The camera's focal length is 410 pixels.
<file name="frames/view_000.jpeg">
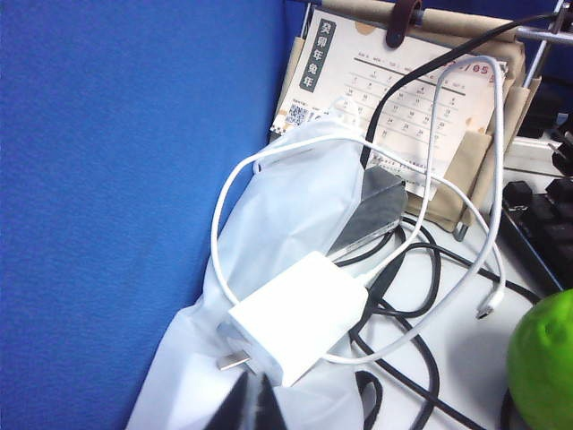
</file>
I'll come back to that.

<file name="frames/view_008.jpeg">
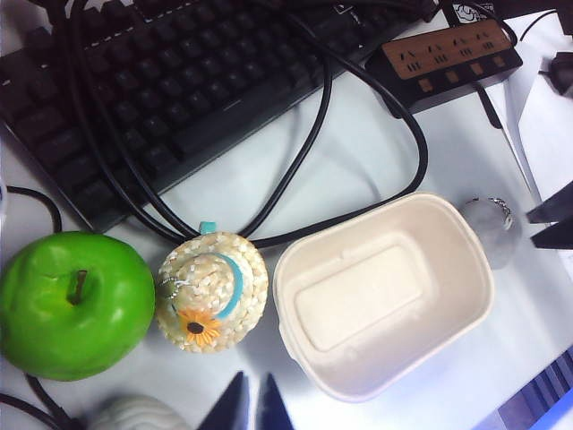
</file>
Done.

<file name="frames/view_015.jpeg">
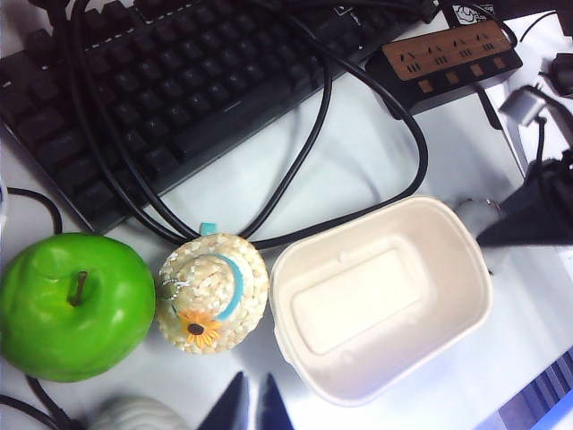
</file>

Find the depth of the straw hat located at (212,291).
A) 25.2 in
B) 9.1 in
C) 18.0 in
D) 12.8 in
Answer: B
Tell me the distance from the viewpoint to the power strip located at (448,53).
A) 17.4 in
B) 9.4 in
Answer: A
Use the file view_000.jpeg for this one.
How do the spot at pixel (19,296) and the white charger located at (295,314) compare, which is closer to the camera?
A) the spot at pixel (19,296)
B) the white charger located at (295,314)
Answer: A
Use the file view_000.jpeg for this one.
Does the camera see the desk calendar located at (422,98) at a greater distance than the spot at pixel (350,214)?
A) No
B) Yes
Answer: B
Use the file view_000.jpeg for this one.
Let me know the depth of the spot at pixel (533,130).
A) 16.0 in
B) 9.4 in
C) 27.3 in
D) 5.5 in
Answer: A
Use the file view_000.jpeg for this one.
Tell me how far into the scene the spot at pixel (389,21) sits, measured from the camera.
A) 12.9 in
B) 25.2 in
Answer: A
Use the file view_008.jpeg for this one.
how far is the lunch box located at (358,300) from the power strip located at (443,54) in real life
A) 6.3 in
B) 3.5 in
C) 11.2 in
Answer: C
